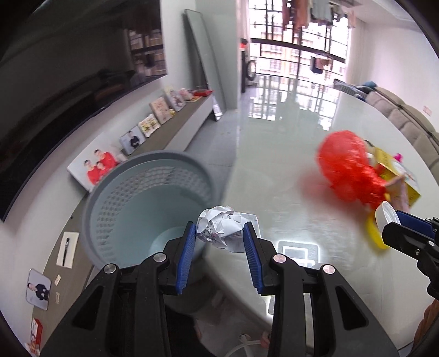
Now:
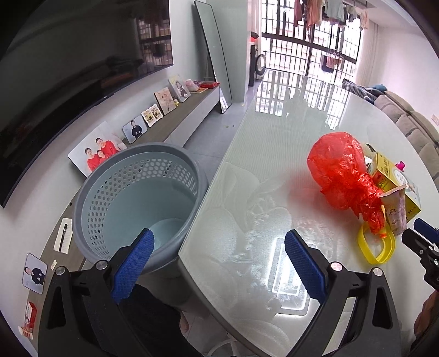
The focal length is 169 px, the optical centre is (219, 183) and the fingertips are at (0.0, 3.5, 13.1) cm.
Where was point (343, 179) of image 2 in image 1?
[350, 172]
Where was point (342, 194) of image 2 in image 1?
[350, 187]
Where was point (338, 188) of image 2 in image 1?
[346, 182]
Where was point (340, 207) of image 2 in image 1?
[349, 199]
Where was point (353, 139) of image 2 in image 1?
[355, 136]
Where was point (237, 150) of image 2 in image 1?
[245, 153]
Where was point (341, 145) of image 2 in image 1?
[345, 142]
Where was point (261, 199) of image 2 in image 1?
[277, 197]
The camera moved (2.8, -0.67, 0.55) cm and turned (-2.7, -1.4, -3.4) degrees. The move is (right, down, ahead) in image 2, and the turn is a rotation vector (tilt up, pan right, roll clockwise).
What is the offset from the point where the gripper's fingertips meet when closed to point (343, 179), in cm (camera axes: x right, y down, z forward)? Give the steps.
Match in image 1: (350, 172)
Lens distortion: too large to triangulate
Depth by eye ≈ 15.1 cm
Right of the camera ≈ 13.8 cm
Down from the camera ≈ -0.5 cm
From the fingertips = (right, down, depth) - fingertips = (13.8, -0.5, 15.1) - (0.0, 3.5, 13.1) = (13.8, -4.0, 2.0) cm
If I closed now, would that point be between the fingertips? no
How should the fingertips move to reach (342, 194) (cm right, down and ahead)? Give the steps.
Match in image 1: (350, 187)
Lens distortion: too large to triangulate
Depth by eye ≈ 16.2 cm
Right of the camera ≈ 14.5 cm
Down from the camera ≈ 1.3 cm
From the fingertips = (right, down, depth) - fingertips = (14.5, 1.3, 16.2) - (0.0, 3.5, 13.1) = (14.5, -2.2, 3.1) cm
If I closed now, would that point be between the fingertips? no
